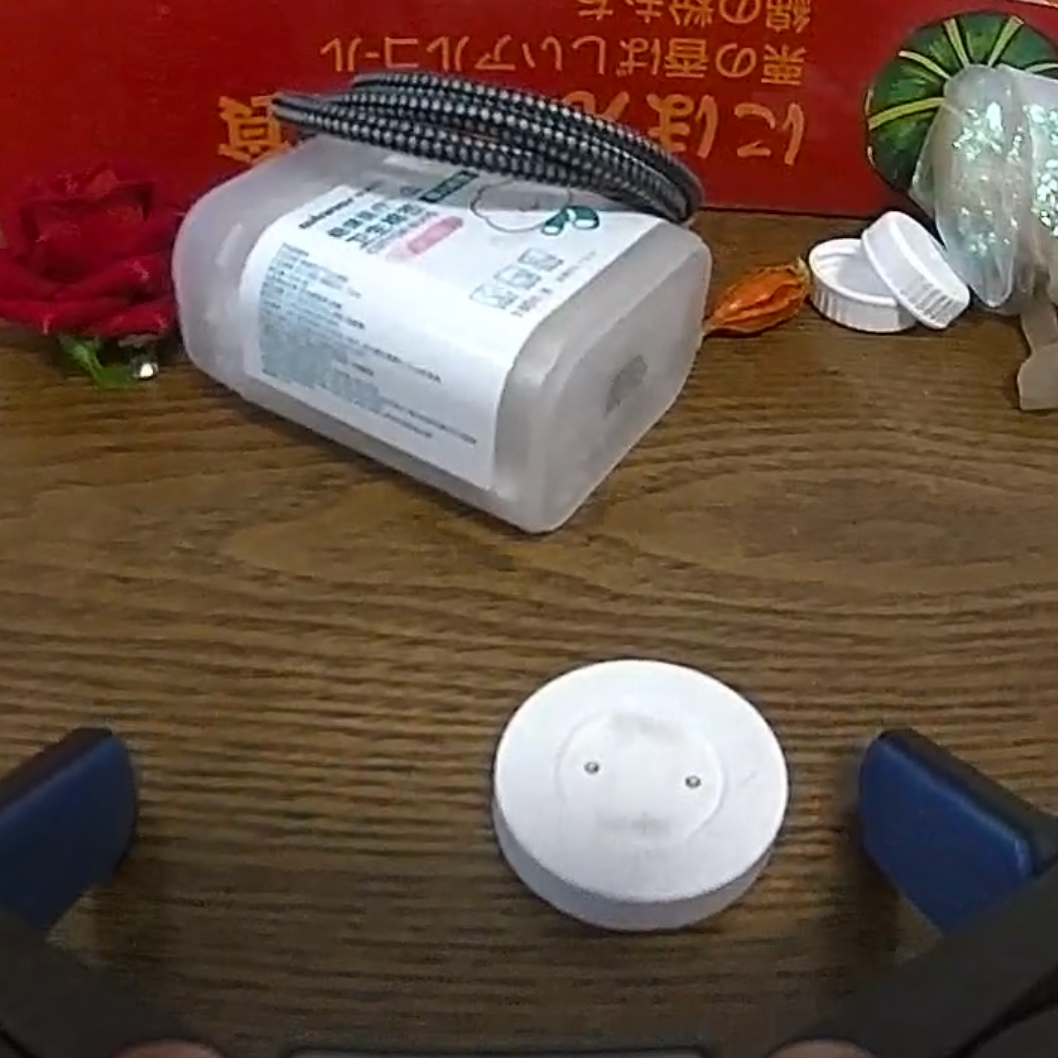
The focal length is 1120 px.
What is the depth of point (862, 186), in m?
0.287
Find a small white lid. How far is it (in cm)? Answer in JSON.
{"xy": [901, 249], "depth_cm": 24.2}
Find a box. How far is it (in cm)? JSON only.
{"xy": [93, 39], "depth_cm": 26.0}
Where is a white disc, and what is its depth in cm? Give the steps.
Location: (634, 784)
Edges: (494, 790), (786, 800)
Apparent size = √((786 - 494)² + (800 - 790)²) = 292 px
True size ≈ 4.0 cm
Distance from the camera = focal length × true size / apparent size = 1120 × 4.0 / 292 = 15.3 cm
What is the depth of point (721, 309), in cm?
24.1
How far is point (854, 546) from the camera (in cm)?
19.6
